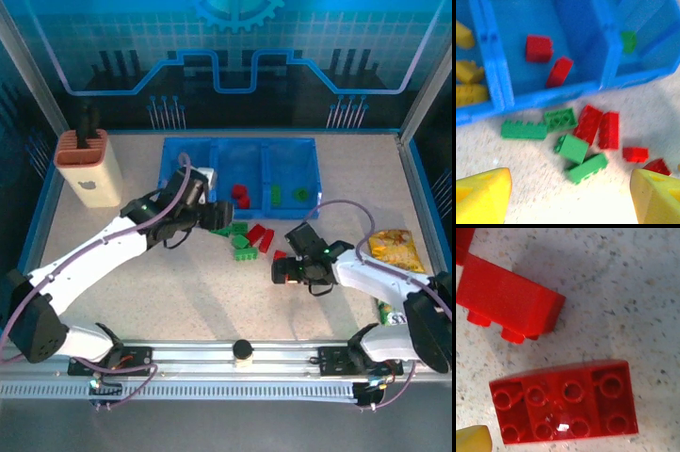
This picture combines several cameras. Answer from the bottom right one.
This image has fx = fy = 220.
Given the wrist camera frame, should the end effector be moved up or down to point directly at the red eight-stud lego seen at (563, 401)? Answer: Up.
Should the end effector go left or right so it's aligned with the red eight-stud lego seen at (563, 401)? Answer: Left.
